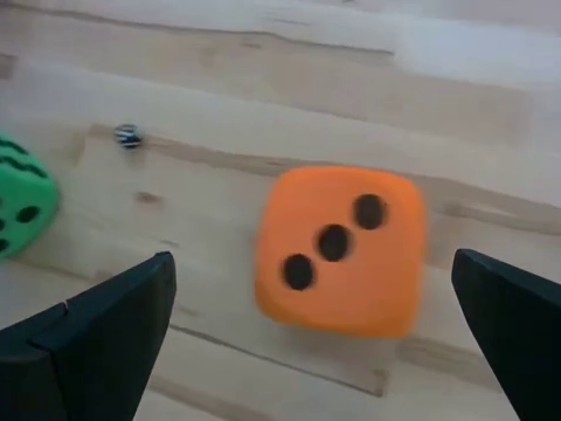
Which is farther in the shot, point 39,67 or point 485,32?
point 39,67

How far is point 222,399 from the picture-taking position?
0.254 m

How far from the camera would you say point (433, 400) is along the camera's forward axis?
0.756ft

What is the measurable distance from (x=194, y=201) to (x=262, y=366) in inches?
4.93

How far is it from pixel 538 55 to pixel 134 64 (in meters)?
0.305

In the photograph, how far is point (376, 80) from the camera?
275mm

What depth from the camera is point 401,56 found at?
0.275m

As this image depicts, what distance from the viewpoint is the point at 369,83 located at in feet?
0.904

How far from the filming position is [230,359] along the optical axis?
10.17 inches

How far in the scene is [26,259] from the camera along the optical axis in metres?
0.302

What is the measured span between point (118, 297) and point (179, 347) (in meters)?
0.208

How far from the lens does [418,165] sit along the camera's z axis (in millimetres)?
258

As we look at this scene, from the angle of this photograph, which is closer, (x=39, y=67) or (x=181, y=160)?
(x=181, y=160)

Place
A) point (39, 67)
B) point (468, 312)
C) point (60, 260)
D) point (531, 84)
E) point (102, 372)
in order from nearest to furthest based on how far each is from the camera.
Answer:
point (102, 372), point (468, 312), point (531, 84), point (60, 260), point (39, 67)

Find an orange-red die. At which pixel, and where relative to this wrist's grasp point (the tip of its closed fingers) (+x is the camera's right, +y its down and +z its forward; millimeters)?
(340,253), offset (15, 2, 69)

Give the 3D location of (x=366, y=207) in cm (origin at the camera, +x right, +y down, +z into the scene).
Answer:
(4.1, -0.1, 18.0)

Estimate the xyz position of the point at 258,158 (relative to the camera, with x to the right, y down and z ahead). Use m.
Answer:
(-0.016, -0.038, 0.281)

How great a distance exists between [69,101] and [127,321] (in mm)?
305
